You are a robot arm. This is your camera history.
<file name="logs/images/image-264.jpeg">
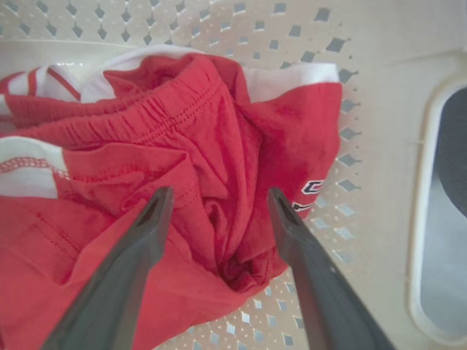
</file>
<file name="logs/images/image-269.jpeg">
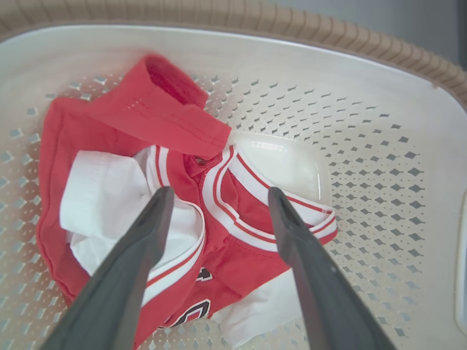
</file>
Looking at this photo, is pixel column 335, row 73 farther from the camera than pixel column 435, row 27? No.
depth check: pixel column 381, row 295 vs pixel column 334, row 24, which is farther Pixel column 381, row 295.
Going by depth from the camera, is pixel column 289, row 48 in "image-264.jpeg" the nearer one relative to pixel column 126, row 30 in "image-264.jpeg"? Yes.
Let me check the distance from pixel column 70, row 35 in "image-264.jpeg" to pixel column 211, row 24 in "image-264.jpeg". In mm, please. 92 millimeters.
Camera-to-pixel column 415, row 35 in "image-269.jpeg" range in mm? 327 millimeters.
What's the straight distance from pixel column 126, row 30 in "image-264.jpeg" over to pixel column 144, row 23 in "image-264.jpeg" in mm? 13 millimeters.
